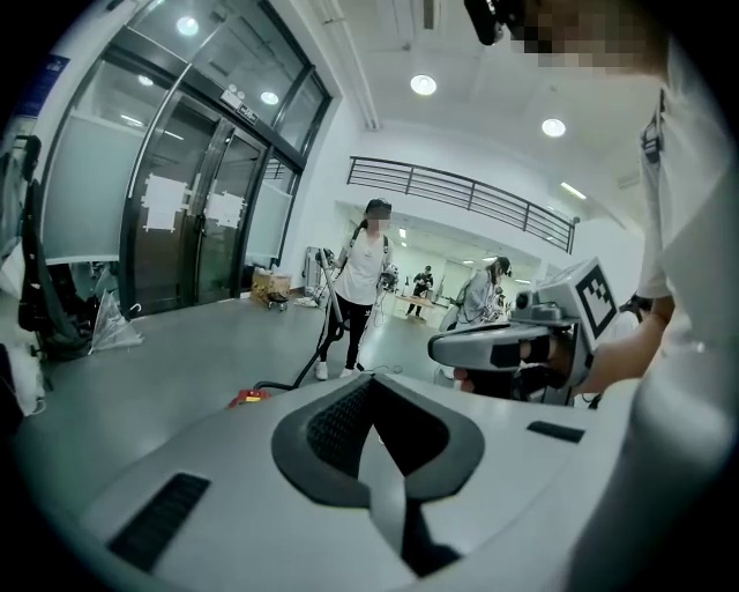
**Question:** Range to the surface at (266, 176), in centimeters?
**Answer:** 228.2 centimeters.

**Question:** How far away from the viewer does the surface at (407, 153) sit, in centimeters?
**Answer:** 357.4 centimeters.

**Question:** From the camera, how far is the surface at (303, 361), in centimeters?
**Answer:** 159.8 centimeters.

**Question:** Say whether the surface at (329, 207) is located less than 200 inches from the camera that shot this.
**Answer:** Yep.

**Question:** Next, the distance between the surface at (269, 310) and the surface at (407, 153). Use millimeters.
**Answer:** 4573 millimeters.

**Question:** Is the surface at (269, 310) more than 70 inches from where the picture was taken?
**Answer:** Yep.

